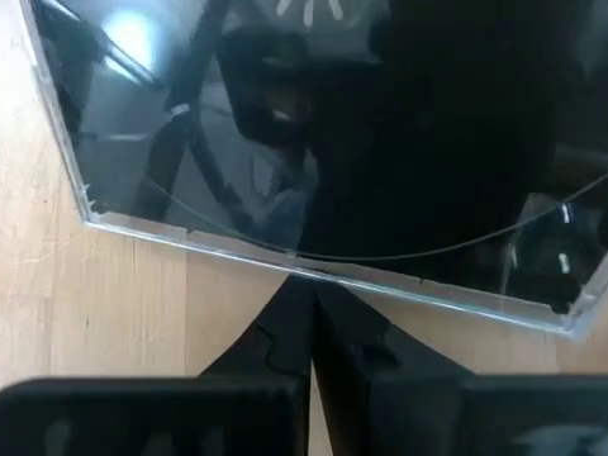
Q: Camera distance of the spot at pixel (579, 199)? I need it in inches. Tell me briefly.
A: The spot at pixel (579, 199) appears at a camera distance of 3.7 inches.
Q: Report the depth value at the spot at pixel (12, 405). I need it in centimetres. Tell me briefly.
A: In this image, the depth of the spot at pixel (12, 405) is roughly 3.3 centimetres.
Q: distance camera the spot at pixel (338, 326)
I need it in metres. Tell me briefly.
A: The spot at pixel (338, 326) is at a depth of 0.076 metres.
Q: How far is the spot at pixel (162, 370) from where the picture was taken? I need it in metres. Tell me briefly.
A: Relative to the camera, the spot at pixel (162, 370) sits at a depth of 0.109 metres.
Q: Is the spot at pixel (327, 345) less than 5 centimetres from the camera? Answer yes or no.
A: no
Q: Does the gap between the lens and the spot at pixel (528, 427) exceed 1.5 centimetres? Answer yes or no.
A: yes
